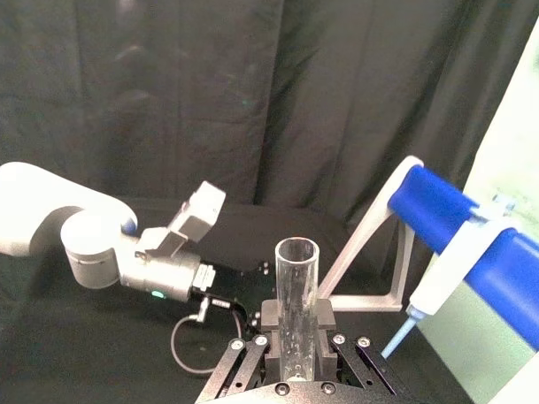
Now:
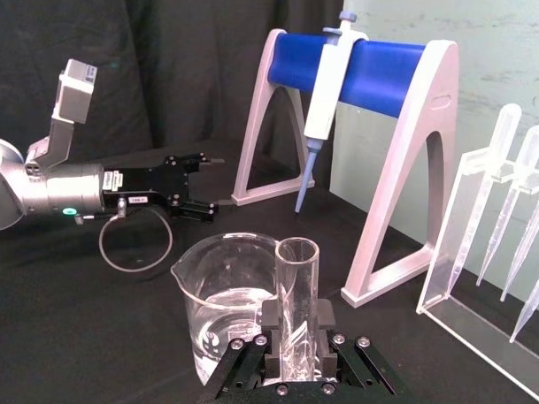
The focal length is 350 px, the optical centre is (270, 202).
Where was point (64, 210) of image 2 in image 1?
[153, 292]
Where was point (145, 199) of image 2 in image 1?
[227, 305]
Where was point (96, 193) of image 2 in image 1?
[186, 288]
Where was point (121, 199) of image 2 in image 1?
[206, 299]
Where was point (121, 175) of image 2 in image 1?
[214, 273]
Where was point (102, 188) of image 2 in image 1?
[192, 284]
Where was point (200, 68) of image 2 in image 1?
[322, 143]
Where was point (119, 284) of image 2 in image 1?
[178, 371]
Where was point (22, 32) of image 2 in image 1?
[178, 84]
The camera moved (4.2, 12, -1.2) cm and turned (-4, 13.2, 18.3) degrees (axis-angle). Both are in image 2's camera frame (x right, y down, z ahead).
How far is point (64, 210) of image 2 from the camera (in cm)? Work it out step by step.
Match in image 1: (153, 292)
Lens distortion: small
With the camera's turn undone = (153, 292) rotated by (4, -13.2, -18.3) degrees = (94, 322)
Disparity in y = 322 - 210 = 112 px
Pixels from centre = 322 - 202 = 120 px
Depth = (focal length * move down - pixels from centre * move ahead) / disparity = (350 * 12 - 120 * (-1.2)) / 112 = (4200 - (-144)) / 112 = 4344 / 112 = 38.8 cm
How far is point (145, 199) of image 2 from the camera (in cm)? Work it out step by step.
Match in image 1: (227, 305)
Lens distortion: small
With the camera's turn undone = (227, 305) rotated by (4, -13.2, -18.3) degrees = (177, 305)
Disparity in y = 305 - 199 = 106 px
Pixels from centre = 305 - 202 = 103 px
Depth = (focal length * move down - pixels from centre * move ahead) / disparity = (350 * 12 - 103 * (-1.2)) / 106 = (4200 - (-123.6)) / 106 = 4323.6 / 106 = 40.8 cm
